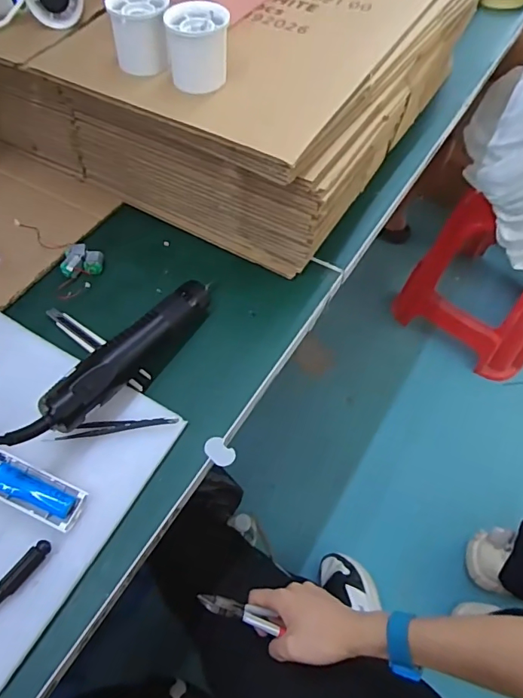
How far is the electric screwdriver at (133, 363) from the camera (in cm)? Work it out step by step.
Opposite edges: (45, 417), (210, 293)
Physical size parallel to the image plane ~ 19.0 cm
Apparent size = sqrt((210 - 45)**2 + (417 - 293)**2) = 206 px
Focal length ~ 480 px
Distance = focal length * physical size / apparent size = 480 * 19.0 / 206 = 44.3 cm
